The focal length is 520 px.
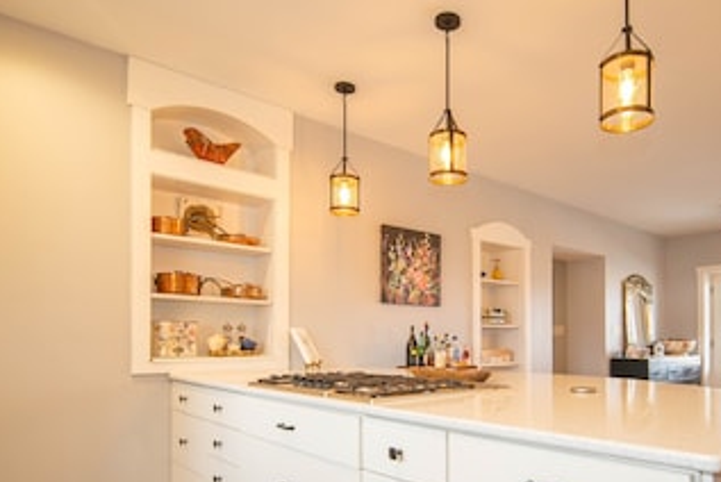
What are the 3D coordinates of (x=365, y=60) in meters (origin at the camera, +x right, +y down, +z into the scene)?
(0.07, -0.91, 3.01)

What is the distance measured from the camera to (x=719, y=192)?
478cm

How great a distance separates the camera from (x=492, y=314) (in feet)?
15.3

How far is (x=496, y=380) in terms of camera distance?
7.47 ft

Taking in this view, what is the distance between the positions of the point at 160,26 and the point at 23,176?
96 cm

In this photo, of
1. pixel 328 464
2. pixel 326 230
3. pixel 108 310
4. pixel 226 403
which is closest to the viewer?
pixel 328 464

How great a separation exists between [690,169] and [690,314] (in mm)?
3092

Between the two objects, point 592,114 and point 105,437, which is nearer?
point 105,437

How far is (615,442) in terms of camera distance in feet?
2.87

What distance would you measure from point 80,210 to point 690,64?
10.7 ft

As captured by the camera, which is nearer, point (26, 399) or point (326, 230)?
point (26, 399)

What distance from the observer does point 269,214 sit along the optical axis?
3529 mm

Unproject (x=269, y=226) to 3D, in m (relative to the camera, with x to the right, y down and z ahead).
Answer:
(-0.53, -0.05, 3.51)

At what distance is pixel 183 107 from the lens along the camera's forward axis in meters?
3.39

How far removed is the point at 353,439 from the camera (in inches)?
62.3

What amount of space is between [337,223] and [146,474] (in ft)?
6.32

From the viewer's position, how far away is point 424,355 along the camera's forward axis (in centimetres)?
381

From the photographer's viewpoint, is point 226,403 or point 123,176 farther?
point 123,176

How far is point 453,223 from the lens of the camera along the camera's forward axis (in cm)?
442

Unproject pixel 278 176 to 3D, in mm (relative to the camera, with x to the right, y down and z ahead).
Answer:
(-463, -358, 3545)

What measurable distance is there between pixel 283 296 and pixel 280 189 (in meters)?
0.67

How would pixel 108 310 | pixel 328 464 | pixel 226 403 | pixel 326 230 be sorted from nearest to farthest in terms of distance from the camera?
pixel 328 464
pixel 226 403
pixel 108 310
pixel 326 230

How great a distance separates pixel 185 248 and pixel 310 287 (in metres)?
0.77
